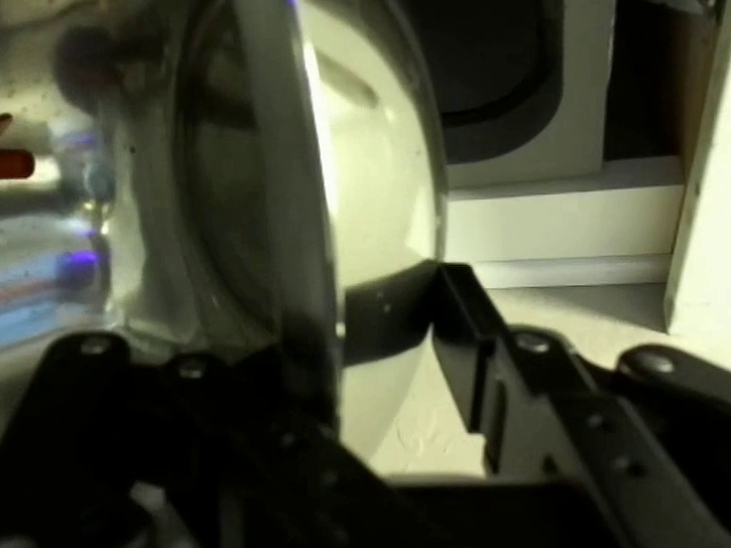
deeper of the point at 705,207 and the point at 638,291 = point at 638,291
depth of the point at 371,299 (centimeters) = 14.7
depth of the point at 494,97 (centimeters) = 38.2
camera depth of the point at 317,240 (centimeters) = 11.7
the point at 621,218 depth value (centimeters) = 41.6
the point at 511,443 distance from the point at 317,240 (centimeters) = 4.5
the point at 511,443 depth value (centimeters) = 12.2
Euclidean the point at 494,97–the point at 621,218 (centimeters) = 9.9
